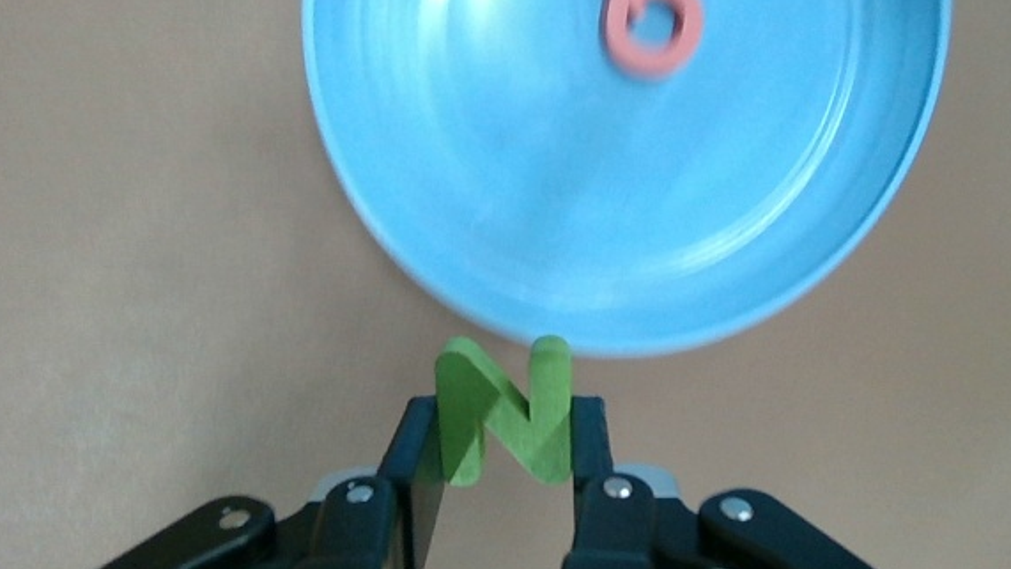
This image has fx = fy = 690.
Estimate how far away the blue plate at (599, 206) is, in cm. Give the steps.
True size ≈ 19.5 cm
Edge pixels: (307, 55), (944, 55)
Size in pixels = 944 − 307 = 637 px
Distance from the camera = focal length × true size / size in pixels = 690 × 19.5 / 637 = 21.1 cm
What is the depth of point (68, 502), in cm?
22.8
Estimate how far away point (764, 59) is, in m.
0.23
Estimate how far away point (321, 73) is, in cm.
18.9
